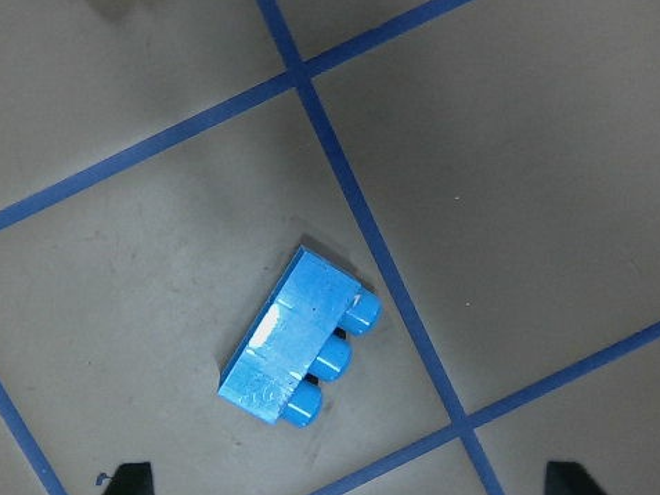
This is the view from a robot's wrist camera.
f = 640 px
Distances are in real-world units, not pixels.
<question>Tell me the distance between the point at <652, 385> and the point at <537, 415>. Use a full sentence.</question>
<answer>The 3D distance between the point at <652, 385> and the point at <537, 415> comes to 76 mm.</answer>
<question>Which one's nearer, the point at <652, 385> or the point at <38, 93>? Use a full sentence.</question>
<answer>Looking at the point at <652, 385> and the point at <38, 93>, the camera sits closer to the point at <38, 93>.</answer>
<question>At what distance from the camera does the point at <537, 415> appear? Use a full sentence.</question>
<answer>Judging by eye, the point at <537, 415> is 410 mm from the camera.</answer>
